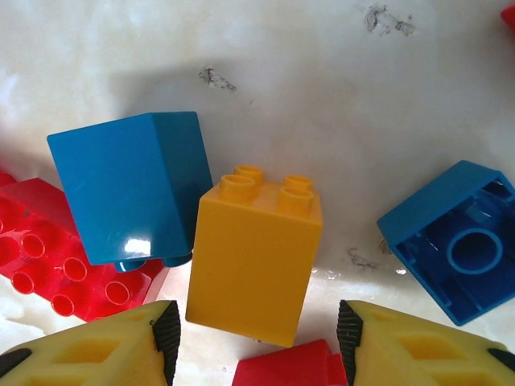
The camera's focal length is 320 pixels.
Is the blue brick near column 134, row 174 small enough across to fit a 0.08 m opening? Format: JSON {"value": true}
what is distance of the blue brick near column 134, row 174 to the camera
[metres] Format: JSON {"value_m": 0.082}
depth from camera for the yellow brick near column 260, row 227
[metres] Format: JSON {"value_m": 0.079}
